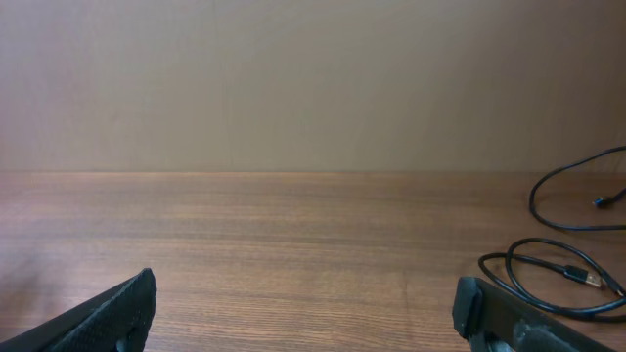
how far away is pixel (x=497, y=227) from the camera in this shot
17.4 in or so.
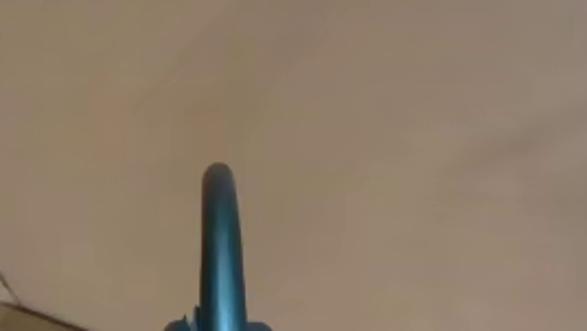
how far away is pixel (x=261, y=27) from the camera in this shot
13.5 in or so.
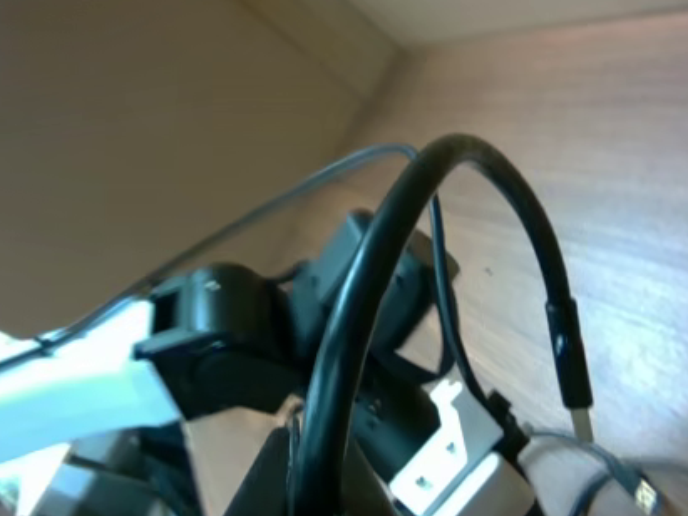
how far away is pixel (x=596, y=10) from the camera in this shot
23.3 in or so.
